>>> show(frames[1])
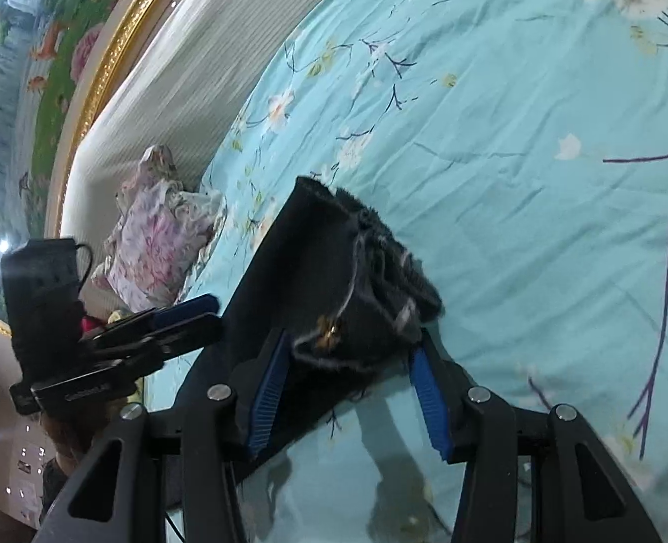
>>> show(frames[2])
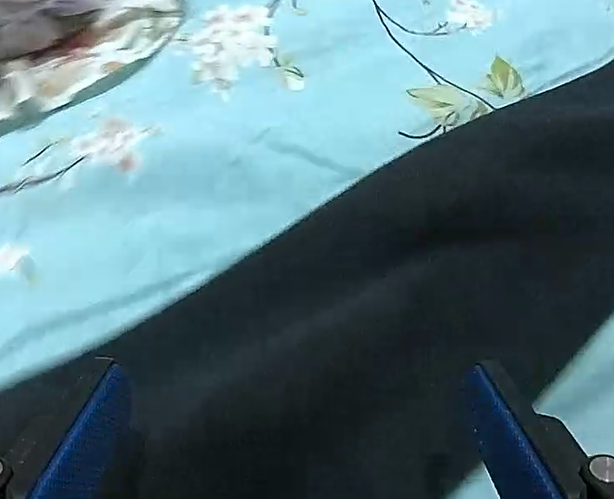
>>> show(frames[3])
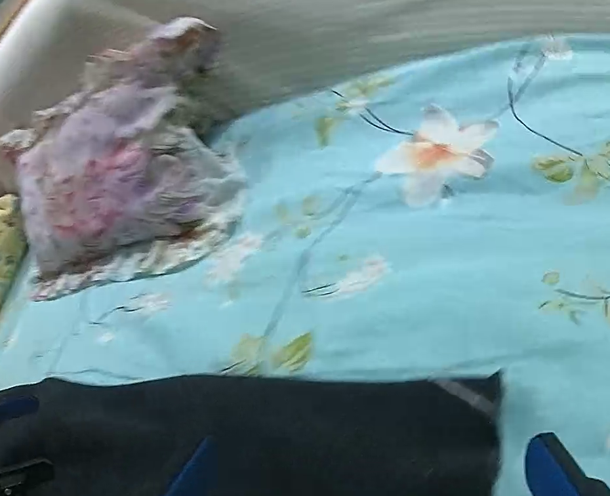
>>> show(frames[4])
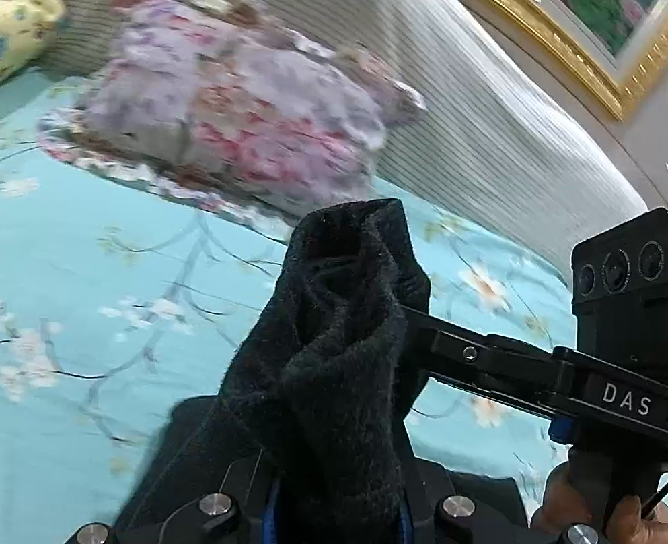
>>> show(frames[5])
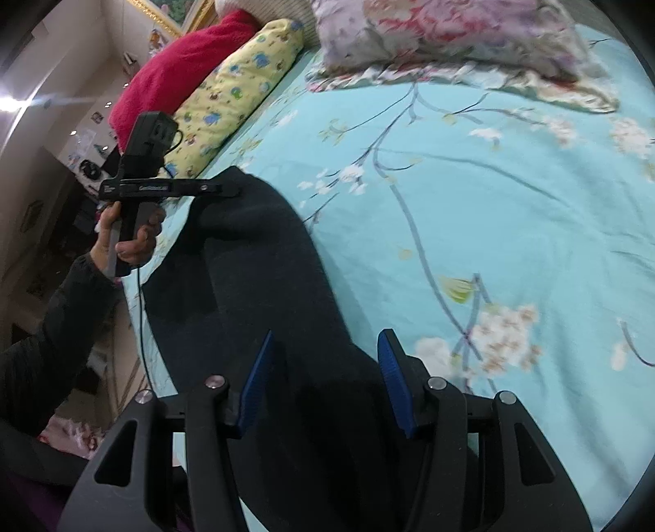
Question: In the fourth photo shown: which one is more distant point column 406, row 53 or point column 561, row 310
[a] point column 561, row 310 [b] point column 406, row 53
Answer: [a] point column 561, row 310

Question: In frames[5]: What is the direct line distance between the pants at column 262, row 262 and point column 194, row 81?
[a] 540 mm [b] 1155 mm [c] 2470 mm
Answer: [a] 540 mm

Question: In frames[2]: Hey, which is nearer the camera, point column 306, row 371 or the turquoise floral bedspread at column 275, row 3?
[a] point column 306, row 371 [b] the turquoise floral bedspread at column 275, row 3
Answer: [a] point column 306, row 371

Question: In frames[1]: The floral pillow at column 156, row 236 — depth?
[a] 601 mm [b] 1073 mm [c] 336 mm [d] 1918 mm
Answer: [a] 601 mm

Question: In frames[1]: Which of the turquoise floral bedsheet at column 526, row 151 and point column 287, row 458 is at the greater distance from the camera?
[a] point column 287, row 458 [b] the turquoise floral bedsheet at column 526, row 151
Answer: [a] point column 287, row 458

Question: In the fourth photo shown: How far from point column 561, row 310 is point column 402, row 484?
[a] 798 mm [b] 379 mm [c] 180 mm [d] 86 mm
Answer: [a] 798 mm

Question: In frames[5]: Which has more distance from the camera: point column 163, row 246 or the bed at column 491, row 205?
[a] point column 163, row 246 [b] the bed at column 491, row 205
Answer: [a] point column 163, row 246

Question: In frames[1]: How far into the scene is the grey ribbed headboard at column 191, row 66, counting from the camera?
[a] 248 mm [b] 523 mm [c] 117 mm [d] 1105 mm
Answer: [b] 523 mm

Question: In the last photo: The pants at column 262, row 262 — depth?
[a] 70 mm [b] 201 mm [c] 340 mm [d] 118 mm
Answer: [b] 201 mm

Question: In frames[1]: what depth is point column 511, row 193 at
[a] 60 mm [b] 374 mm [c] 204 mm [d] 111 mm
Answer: [d] 111 mm

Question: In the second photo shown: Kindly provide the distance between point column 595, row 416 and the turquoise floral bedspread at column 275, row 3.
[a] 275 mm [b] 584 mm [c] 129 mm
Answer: [a] 275 mm

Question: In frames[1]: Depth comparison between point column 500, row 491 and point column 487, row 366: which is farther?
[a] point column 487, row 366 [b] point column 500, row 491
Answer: [a] point column 487, row 366

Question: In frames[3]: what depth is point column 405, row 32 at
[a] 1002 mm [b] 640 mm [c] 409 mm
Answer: [c] 409 mm

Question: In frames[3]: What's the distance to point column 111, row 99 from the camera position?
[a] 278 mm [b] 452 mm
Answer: [b] 452 mm

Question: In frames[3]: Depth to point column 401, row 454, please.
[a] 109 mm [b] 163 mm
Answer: [b] 163 mm

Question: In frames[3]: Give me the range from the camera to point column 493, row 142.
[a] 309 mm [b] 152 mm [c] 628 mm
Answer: [a] 309 mm

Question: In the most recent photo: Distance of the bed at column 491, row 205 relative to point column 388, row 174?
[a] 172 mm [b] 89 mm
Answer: [b] 89 mm

